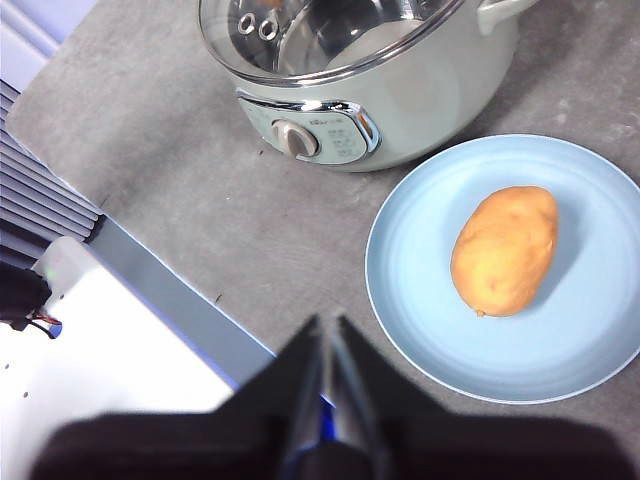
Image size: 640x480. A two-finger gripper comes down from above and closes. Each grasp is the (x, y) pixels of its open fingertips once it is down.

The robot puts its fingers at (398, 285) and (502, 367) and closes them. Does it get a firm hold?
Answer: No

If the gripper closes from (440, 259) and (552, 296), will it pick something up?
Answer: Yes

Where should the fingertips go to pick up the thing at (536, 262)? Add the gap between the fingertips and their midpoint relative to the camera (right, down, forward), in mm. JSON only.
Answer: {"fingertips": [[453, 227], [564, 282]], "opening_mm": 81, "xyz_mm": [123, 10, 315]}

